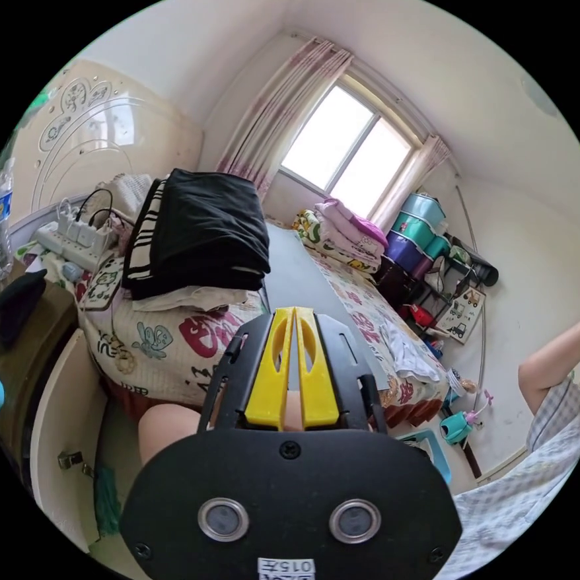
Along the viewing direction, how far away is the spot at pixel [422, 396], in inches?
roughly 27 inches
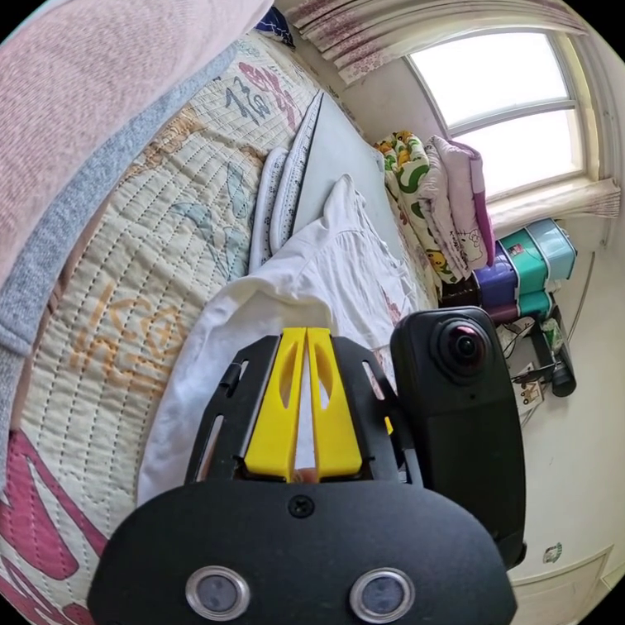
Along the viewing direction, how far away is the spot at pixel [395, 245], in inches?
roughly 25 inches
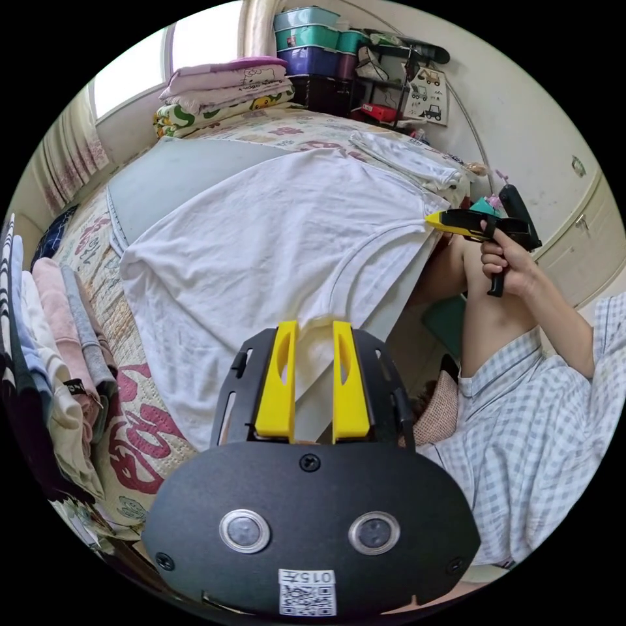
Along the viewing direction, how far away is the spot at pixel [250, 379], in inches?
roughly 3 inches
